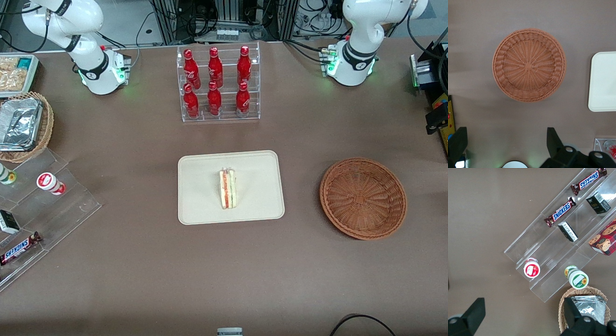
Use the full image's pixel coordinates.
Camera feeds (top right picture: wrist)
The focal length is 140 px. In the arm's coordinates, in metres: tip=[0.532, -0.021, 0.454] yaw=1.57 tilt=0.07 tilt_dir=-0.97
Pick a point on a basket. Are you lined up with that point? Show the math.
Basket: at (529, 65)
Going straight down, the gripper lands at: (521, 76)
Error right in the picture: about 0.037 m
Error up in the picture: about 0.050 m
Picture right, in the arm's axes = (cos(yaw), sin(yaw)) = (cos(1.57), sin(1.57)) = (0.001, 1.000)
Picture up, in the arm's axes = (-sin(yaw), cos(yaw)) = (-1.000, 0.001)
Move = error right * picture right + error up * picture up = 0.037 * (0.001, 1.000) + 0.050 * (-1.000, 0.001) = (-0.050, 0.037) m
Goal = tip + move = (0.532, -0.021) + (-0.050, 0.037) = (0.482, 0.016) m
Distance to move = sqrt((-0.050)^2 + 0.037^2) = 0.062 m
Lined up (within 0.02 m)? 0.062 >= 0.02, so no
